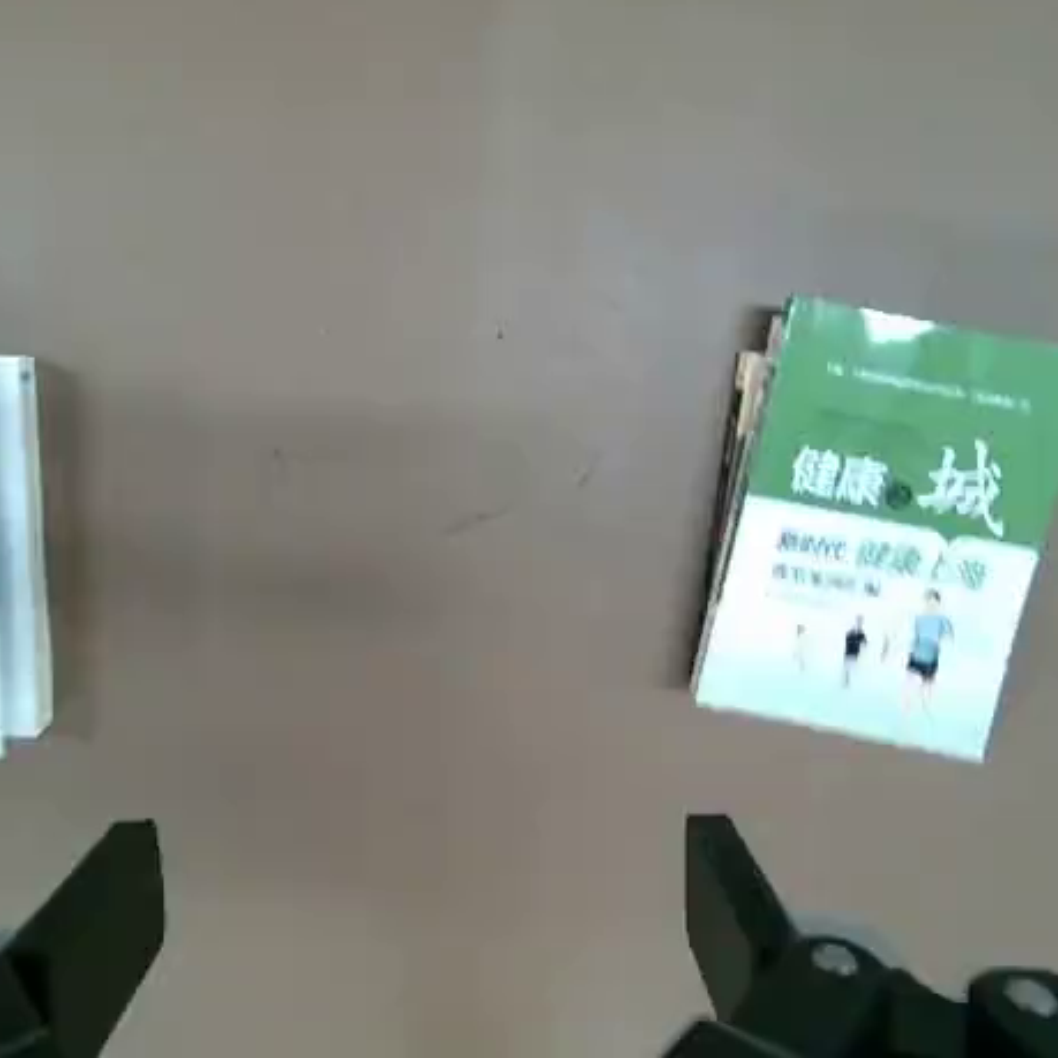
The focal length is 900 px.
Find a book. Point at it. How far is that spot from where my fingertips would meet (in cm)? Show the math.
Where the fingertips would meet: at (431, 821), depth ≈ 15.6 cm
Book: at (916, 446), depth ≈ 49.5 cm
Ahead = object depth - fingertip depth = 49.5 - 15.6 = 33.9 cm
Right of the fingertips ≈ 25.2 cm
Down from the fingertips ≈ -9.0 cm
Total distance = sqrt(ahead^2 + right^2 + down^2) = sqrt(33.9^2 + 25.2^2 + (-9.0)^2) = 43.2 cm
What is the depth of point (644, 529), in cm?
55.0
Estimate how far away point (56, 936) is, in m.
0.106
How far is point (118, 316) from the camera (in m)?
0.540
